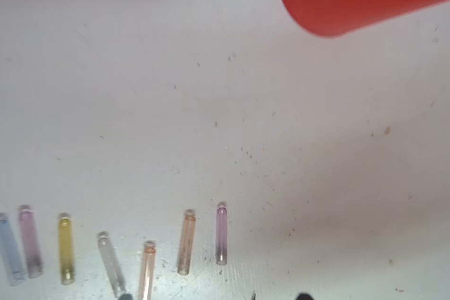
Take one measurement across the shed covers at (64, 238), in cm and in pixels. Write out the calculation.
True size ≈ 5.5 cm
Edges: (63, 213), (68, 284)
Size in pixels = √((68 − 63)² + (284 − 213)²) = 71 px
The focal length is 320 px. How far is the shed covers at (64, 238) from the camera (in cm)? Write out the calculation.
Depth = focal length × true size ÷ size in pixels = 320 × 5.5 ÷ 71 = 24.8 cm
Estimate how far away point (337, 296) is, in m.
0.33
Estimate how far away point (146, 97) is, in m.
0.26
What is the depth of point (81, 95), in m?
0.25
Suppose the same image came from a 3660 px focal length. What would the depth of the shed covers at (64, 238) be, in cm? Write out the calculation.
Depth = focal length × true size ÷ size in pixels = 3660 × 5.5 ÷ 71 = 283.5 cm
